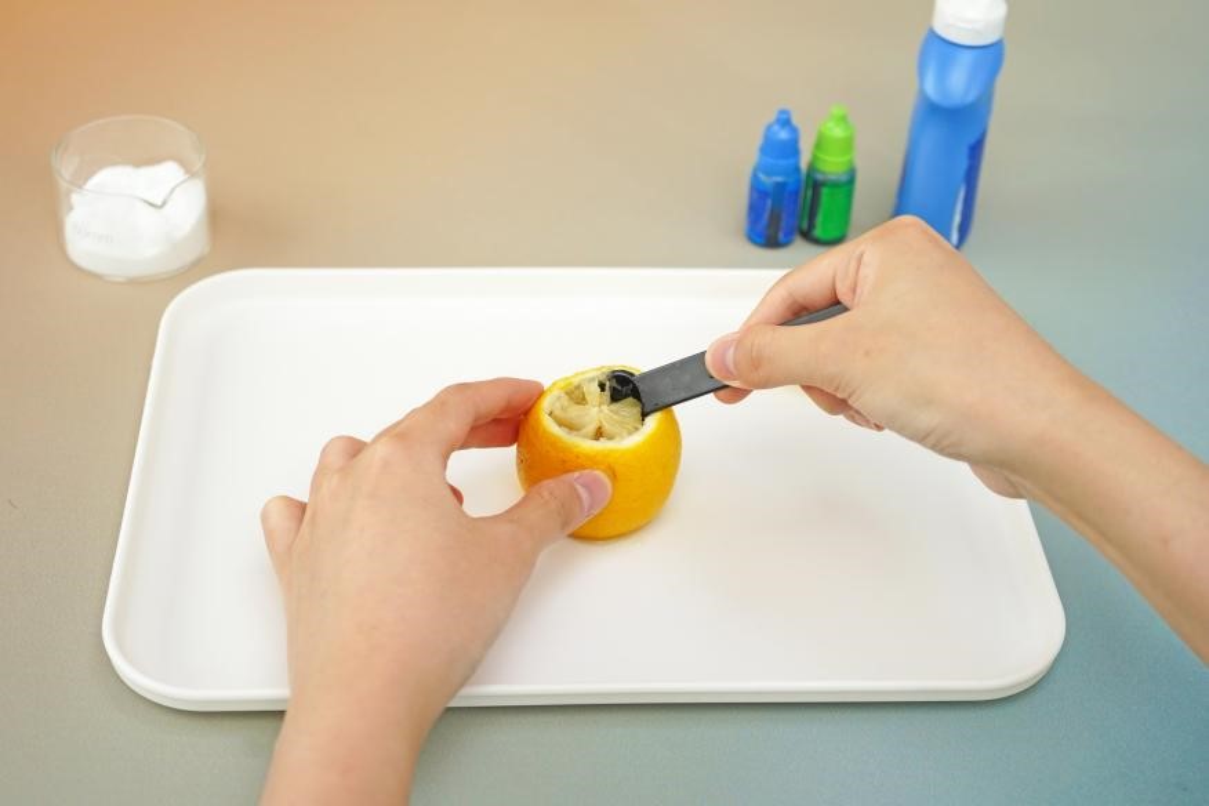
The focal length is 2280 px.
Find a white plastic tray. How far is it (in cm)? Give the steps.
Location: (592, 621)
Edges: (144, 435), (1055, 594)
Apparent size = sqrt((1055 - 144)^2 + (594 - 435)^2) = 925 px
Physical size: about 38.8 cm
Distance from the camera = focal length * physical size / apparent size = 2280 * 38.8 / 925 = 95.6 cm
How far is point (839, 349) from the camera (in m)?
0.880
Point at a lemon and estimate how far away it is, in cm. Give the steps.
Location: (602, 449)
Edges: (537, 400), (667, 498)
Apparent size = sqrt((667 - 537)^2 + (498 - 400)^2) = 163 px
Physical size: about 6.6 cm
Distance from the camera = focal length * physical size / apparent size = 2280 * 6.6 / 163 = 92.3 cm
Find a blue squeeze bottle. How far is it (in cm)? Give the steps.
Location: (776, 185)
Edges: (769, 244), (785, 109)
Apparent size = sqrt((785 - 769)^2 + (244 - 109)^2) = 136 px
Physical size: about 6.6 cm
Distance from the camera = focal length * physical size / apparent size = 2280 * 6.6 / 136 = 110.6 cm
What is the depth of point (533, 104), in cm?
121.5
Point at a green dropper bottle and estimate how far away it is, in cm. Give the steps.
Location: (830, 181)
Edges: (821, 242), (839, 106)
Apparent size = sqrt((839 - 821)^2 + (242 - 106)^2) = 137 px
Physical size: about 6.6 cm
Distance from the camera = focal length * physical size / apparent size = 2280 * 6.6 / 137 = 109.8 cm
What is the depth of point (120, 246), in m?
1.079
